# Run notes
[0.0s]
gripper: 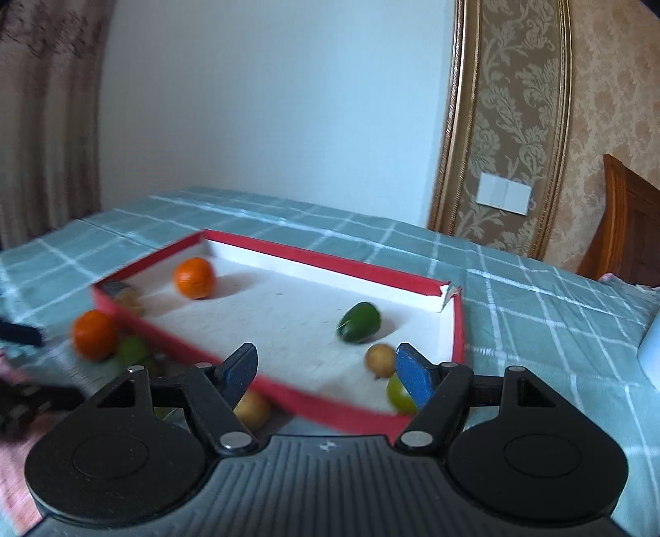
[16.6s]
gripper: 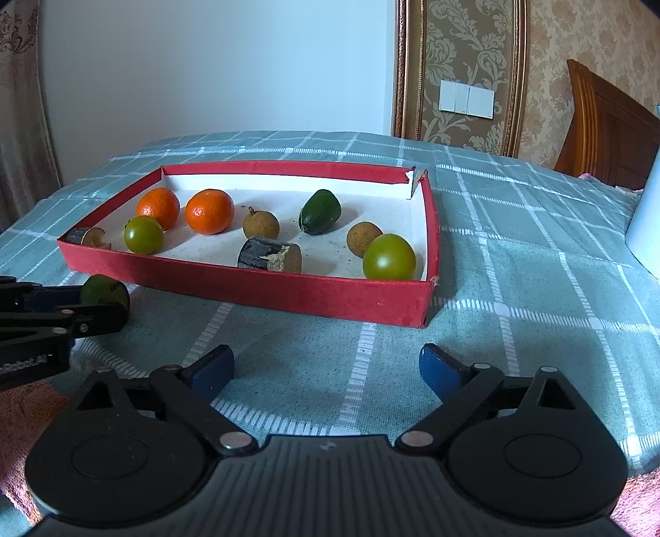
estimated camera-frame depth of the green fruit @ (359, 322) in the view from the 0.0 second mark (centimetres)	25.4
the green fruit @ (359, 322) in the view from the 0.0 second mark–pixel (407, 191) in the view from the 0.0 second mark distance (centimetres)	70.3
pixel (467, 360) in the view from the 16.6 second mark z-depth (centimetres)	15.3
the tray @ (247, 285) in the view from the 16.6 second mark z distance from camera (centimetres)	17.0
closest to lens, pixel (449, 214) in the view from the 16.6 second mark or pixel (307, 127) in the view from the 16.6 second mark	pixel (449, 214) in the view from the 16.6 second mark
